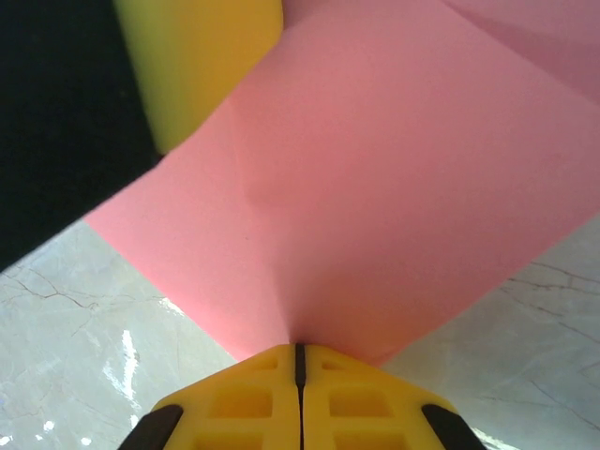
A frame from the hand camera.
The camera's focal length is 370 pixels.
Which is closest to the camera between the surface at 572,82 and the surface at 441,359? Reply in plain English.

Comparing the surface at 572,82 and the surface at 441,359, the smaller distance from the camera belongs to the surface at 572,82.

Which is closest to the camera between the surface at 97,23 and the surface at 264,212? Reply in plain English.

Comparing the surface at 97,23 and the surface at 264,212, the smaller distance from the camera belongs to the surface at 97,23.

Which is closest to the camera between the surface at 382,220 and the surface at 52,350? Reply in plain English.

Comparing the surface at 382,220 and the surface at 52,350, the smaller distance from the camera belongs to the surface at 382,220.

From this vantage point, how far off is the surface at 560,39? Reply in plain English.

From the lens, the surface at 560,39 is about 5 centimetres away.

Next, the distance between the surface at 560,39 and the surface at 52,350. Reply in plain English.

Going straight from the surface at 560,39 to the surface at 52,350 covers 18 centimetres.

